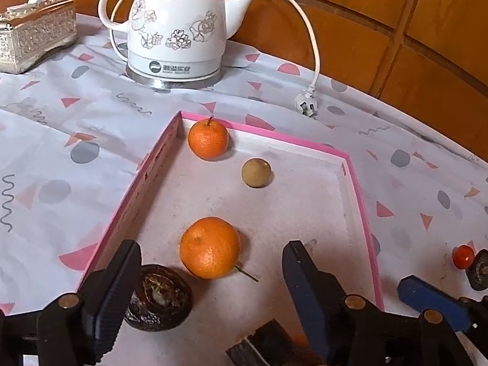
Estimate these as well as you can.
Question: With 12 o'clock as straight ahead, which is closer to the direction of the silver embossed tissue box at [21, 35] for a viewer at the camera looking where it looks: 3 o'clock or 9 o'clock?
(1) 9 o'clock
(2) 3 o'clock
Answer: 1

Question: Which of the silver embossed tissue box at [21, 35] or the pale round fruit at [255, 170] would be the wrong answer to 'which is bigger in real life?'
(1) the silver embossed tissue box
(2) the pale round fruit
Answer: 2

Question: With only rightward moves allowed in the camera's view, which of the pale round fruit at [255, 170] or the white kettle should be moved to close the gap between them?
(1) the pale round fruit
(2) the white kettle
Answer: 2

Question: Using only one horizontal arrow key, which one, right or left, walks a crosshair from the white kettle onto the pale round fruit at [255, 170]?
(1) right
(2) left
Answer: 1

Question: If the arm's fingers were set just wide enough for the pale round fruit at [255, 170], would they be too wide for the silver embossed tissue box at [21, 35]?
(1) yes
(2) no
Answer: 2

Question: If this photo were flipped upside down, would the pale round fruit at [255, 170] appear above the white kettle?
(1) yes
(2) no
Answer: 1

